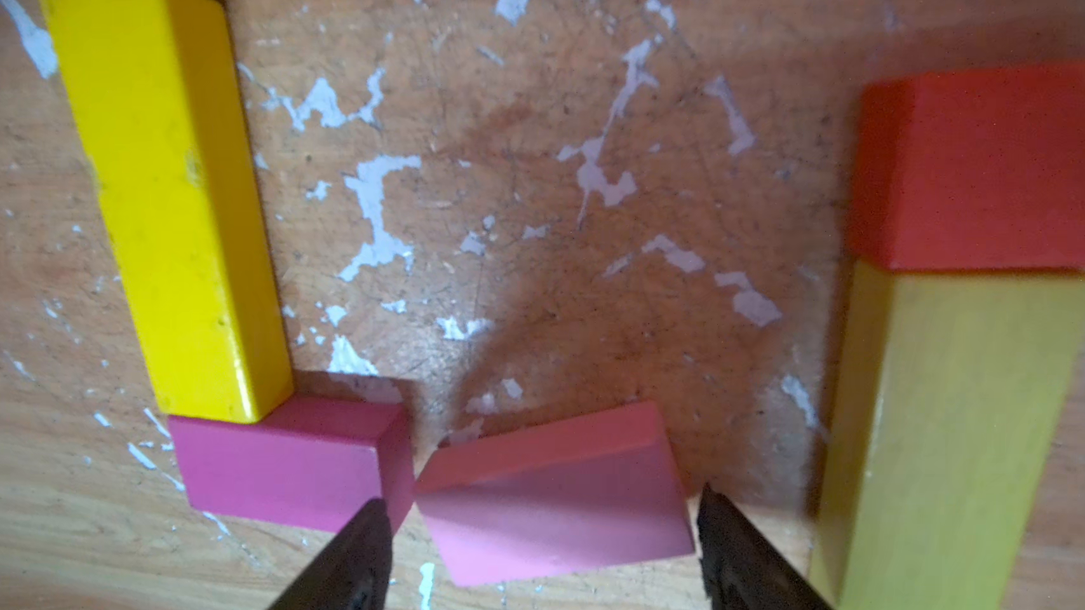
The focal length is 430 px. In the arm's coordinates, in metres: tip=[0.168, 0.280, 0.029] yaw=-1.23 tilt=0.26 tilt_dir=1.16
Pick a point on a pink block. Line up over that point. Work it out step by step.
Pink block: at (556, 499)
Where the gripper would land: (550, 516)
Error right in the picture: about 0.002 m
Error up in the picture: about 0.005 m
Picture right, in the arm's axes = (cos(yaw), sin(yaw)) = (cos(-1.23), sin(-1.23)) = (0.334, -0.942)
Picture up, in the arm's axes = (-sin(yaw), cos(yaw)) = (0.942, 0.334)
Move = error right * picture right + error up * picture up = 0.002 * (0.334, -0.942) + 0.005 * (0.942, 0.334) = (0.005, 0.000) m
New position = tip + move = (0.168, 0.280) + (0.005, 0.000) = (0.173, 0.280) m
Distance to move = sqrt(0.005^2 + 0.000^2) = 0.005 m
Lined up before moving (within 0.02 m)? 0.005 < 0.02, so yes
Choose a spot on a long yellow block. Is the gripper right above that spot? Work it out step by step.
Long yellow block: at (141, 38)
Where the gripper would land: (550, 516)
Error right in the picture: about -0.083 m
Error up in the picture: about 0.094 m
Picture right, in the arm's axes = (cos(yaw), sin(yaw)) = (cos(-1.23), sin(-1.23)) = (0.334, -0.942)
Picture up, in the arm's axes = (-sin(yaw), cos(yaw)) = (0.942, 0.334)
Move = error right * picture right + error up * picture up = -0.083 * (0.334, -0.942) + 0.094 * (0.942, 0.334) = (0.061, 0.110) m
New position = tip + move = (0.168, 0.280) + (0.061, 0.110) = (0.229, 0.390) m
Distance to move = sqrt(0.061^2 + 0.110^2) = 0.126 m
Lined up (within 0.02 m)? 0.126 >= 0.02, so no
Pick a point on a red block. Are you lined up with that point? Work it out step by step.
Red block: at (1010, 173)
Where the gripper would land: (550, 516)
Error right in the picture: about 0.070 m
Error up in the picture: about 0.072 m
Picture right, in the arm's axes = (cos(yaw), sin(yaw)) = (cos(-1.23), sin(-1.23)) = (0.334, -0.942)
Picture up, in the arm's axes = (-sin(yaw), cos(yaw)) = (0.942, 0.334)
Move = error right * picture right + error up * picture up = 0.070 * (0.334, -0.942) + 0.072 * (0.942, 0.334) = (0.091, -0.042) m
New position = tip + move = (0.168, 0.280) + (0.091, -0.042) = (0.259, 0.238) m
Distance to move = sqrt(0.091^2 + (-0.042)^2) = 0.100 m
Lined up (within 0.02 m)? 0.100 >= 0.02, so no
